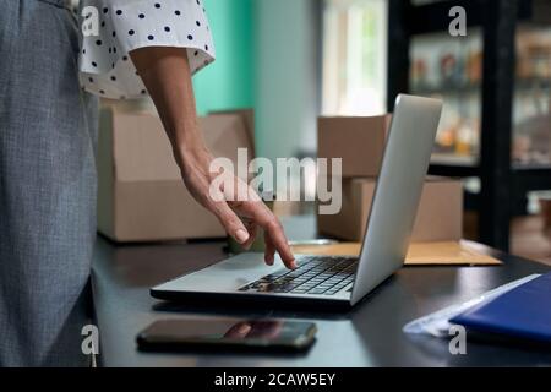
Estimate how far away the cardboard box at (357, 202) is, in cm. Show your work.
Opposite edges: (318, 214), (463, 214)
Actual size: about 27.8 cm
Size in pixels = 463 - 318 = 145 px
Focal length: about 720 px
Distance from the camera = focal length * actual size / size in pixels = 720 * 27.8 / 145 = 138.0 cm
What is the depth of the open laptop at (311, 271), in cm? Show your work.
Opposite edges: (177, 299), (436, 98)
Actual size: about 38.2 cm
Size in pixels = sqrt((436 - 177)^2 + (299 - 98)^2) = 328 px
Distance from the camera = focal length * actual size / size in pixels = 720 * 38.2 / 328 = 83.9 cm
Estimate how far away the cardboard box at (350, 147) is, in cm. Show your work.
Opposite edges: (317, 144), (385, 144)
Actual size: about 13.6 cm
Size in pixels = 385 - 317 = 68 px
Distance from the camera = focal length * actual size / size in pixels = 720 * 13.6 / 68 = 144.0 cm
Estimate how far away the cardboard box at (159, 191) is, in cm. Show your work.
Opposite edges: (97, 153), (251, 153)
Actual size: about 30.5 cm
Size in pixels = 251 - 97 = 154 px
Distance from the camera = focal length * actual size / size in pixels = 720 * 30.5 / 154 = 142.6 cm
